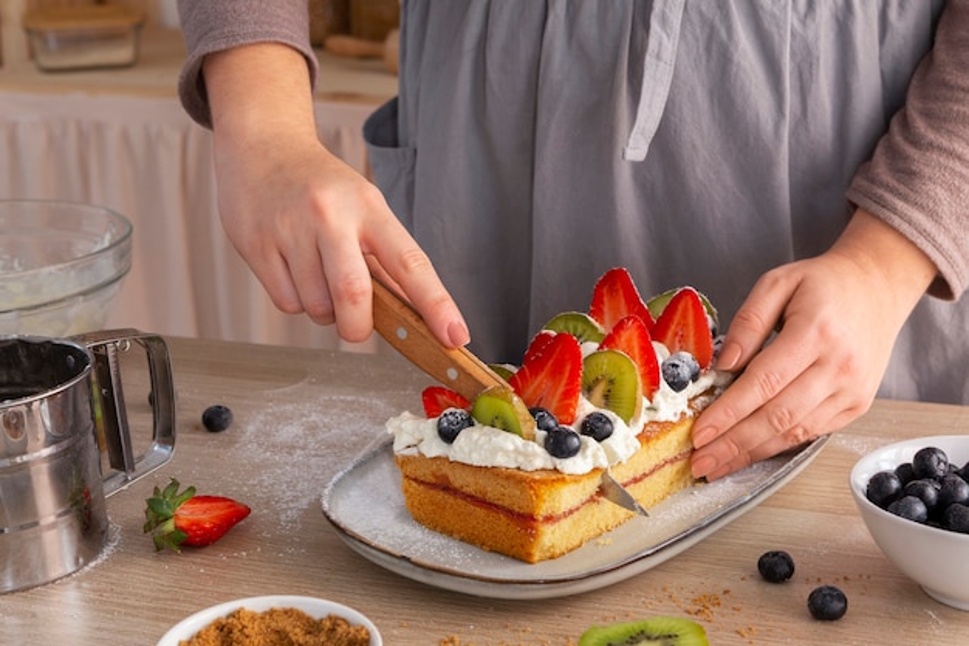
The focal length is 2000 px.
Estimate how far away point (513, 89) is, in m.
1.121
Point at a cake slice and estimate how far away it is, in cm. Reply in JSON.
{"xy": [567, 428], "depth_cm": 91.9}
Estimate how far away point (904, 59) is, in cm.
108.5
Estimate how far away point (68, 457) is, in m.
0.893
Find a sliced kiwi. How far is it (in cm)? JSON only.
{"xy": [612, 383], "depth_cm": 96.0}
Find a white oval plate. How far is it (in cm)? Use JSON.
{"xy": [573, 572], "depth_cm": 88.3}
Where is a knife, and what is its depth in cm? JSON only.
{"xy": [454, 364], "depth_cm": 93.4}
